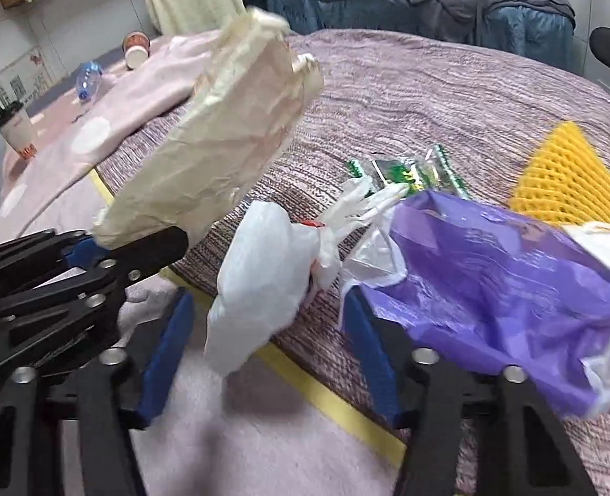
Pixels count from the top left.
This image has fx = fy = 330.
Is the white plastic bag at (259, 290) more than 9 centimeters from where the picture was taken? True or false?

true

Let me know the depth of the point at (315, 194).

23 centimeters

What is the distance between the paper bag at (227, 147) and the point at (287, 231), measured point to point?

4 centimeters

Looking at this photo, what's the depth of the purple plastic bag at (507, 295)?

13 centimeters

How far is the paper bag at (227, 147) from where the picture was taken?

12 centimeters

